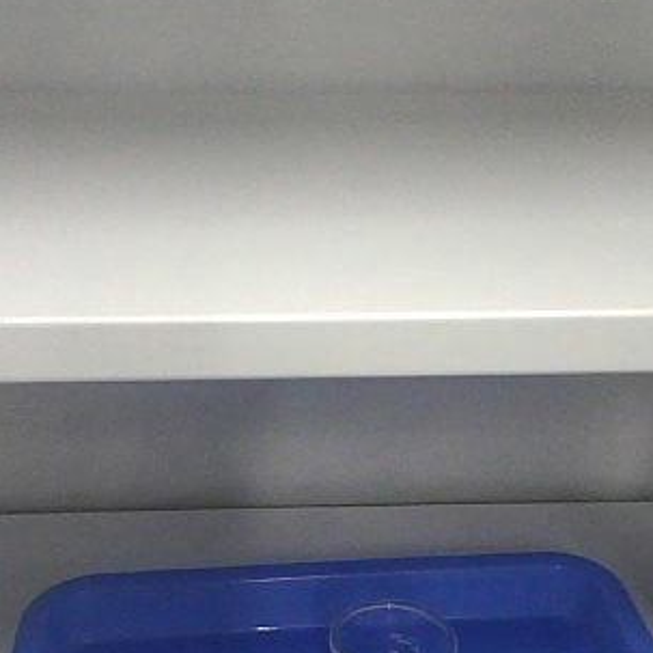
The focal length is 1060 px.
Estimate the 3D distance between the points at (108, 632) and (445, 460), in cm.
26.3
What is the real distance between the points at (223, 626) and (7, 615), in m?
0.132
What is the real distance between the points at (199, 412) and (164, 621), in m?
0.165
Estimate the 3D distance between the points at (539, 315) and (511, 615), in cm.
34.7
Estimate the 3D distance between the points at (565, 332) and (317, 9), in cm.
38.1
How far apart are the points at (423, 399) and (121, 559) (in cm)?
22.4
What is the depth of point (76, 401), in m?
0.698
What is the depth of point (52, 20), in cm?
60.3
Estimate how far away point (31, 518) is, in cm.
71.9
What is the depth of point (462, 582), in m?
0.609
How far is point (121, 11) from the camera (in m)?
0.601
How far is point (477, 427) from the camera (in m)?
0.723
